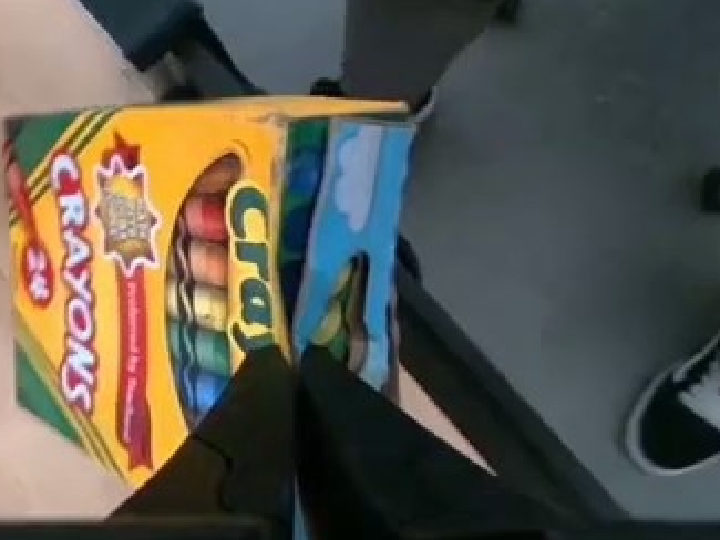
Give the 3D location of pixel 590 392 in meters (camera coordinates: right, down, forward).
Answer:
(0.292, 0.160, 1.003)

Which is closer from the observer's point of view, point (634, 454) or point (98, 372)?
point (98, 372)

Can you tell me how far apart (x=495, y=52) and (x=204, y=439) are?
106.6 cm

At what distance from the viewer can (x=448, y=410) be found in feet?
0.746

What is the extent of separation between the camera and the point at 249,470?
2.66 inches

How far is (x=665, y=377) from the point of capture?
3.210 ft

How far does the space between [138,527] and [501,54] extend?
109.9cm

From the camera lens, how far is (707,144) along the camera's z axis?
1.025 m

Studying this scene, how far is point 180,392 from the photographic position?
0.403 ft

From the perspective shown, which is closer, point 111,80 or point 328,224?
point 328,224

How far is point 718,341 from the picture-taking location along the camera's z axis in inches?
36.54

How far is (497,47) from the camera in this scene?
1.067 metres

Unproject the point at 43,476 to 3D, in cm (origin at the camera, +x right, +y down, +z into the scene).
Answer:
(-10.9, 7.2, 23.4)

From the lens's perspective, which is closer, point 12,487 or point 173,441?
point 173,441

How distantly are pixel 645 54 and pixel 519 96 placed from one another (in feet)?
0.554

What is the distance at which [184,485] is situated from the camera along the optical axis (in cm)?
6.4

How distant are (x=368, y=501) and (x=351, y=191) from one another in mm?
57
